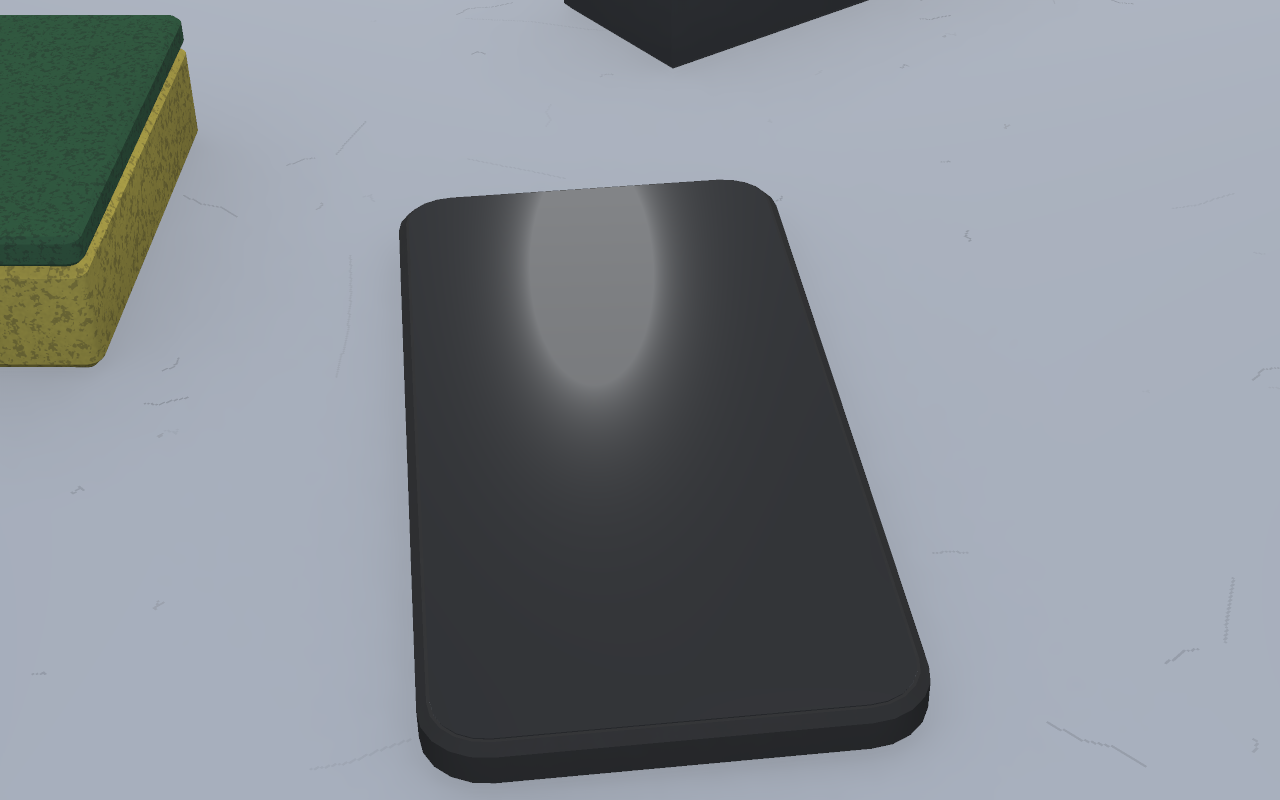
[INFO] distance camera to pixel <205, 121>: 17.5 inches
[INFO] the phone @ <636, 493> distance from viewpoint: 12.8 inches
[INFO] pixel <34, 104> range from camera: 15.4 inches
[INFO] pixel <813, 534> distance from viewpoint: 12.4 inches
[INFO] pixel <949, 589> distance from lens: 12.5 inches
[INFO] pixel <1, 274> depth (from camera): 14.0 inches
[INFO] nearer the camera, pixel <515, 474> or pixel <1200, 791>: pixel <1200, 791>
